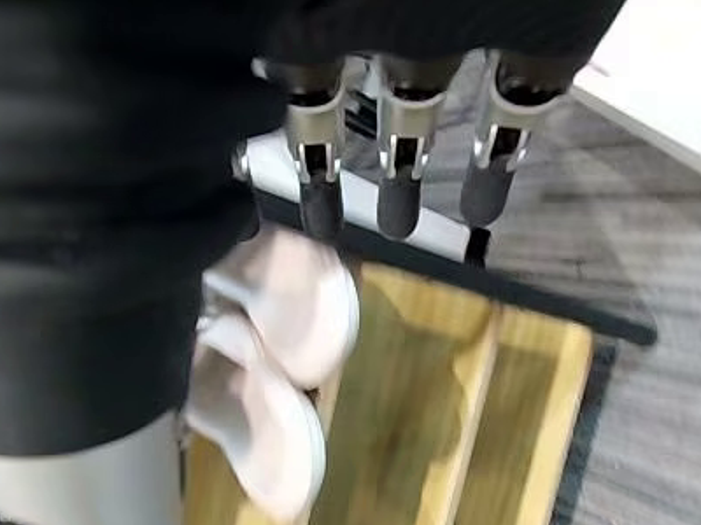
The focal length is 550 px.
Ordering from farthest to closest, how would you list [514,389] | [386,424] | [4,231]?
[514,389] → [386,424] → [4,231]

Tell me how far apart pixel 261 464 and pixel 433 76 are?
33.3 centimetres

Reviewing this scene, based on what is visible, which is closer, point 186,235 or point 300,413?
point 186,235

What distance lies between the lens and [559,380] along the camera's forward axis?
2.123 feet

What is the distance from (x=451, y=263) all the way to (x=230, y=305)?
0.609ft

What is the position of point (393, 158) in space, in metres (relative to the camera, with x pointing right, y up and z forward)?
(0.011, 0.028, 0.155)

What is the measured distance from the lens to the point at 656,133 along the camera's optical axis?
617mm

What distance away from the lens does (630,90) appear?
25.22 inches

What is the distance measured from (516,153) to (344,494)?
53.0cm

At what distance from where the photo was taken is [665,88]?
0.615 metres

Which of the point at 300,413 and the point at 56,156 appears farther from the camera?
the point at 300,413

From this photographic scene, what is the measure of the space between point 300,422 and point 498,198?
0.242 metres

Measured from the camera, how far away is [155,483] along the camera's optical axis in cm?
5.8

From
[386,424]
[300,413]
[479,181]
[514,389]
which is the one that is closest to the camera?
[479,181]

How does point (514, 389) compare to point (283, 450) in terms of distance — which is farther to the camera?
point (514, 389)

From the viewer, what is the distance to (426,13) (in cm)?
7.1

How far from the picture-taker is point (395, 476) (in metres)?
0.545

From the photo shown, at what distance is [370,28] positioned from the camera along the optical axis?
72mm

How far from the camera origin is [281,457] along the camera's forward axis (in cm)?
37.0

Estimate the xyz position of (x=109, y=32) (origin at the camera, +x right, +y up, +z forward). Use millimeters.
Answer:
(-18, 17, 42)

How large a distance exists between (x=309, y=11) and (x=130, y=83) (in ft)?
0.089

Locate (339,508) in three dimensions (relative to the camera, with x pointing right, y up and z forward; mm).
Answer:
(-10, -278, 590)
